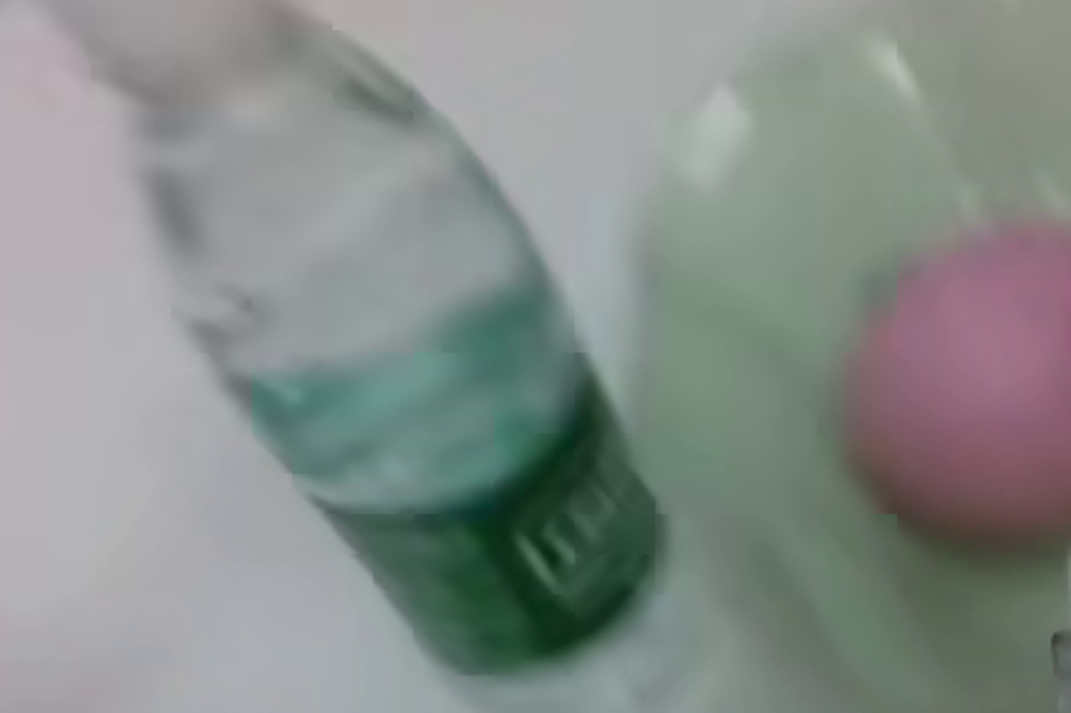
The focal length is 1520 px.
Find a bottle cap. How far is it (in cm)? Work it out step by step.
Position in the image: (172, 23)
Opposite edges: (64, 23), (278, 23)
Apparent size = 278 - 64 = 214 px
Actual size: about 3.0 cm
Distance from the camera = focal length * actual size / apparent size = 1520 * 3.0 / 214 = 21.3 cm
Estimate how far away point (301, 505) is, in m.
0.384
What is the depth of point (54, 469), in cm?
41.5
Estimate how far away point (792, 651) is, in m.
0.321
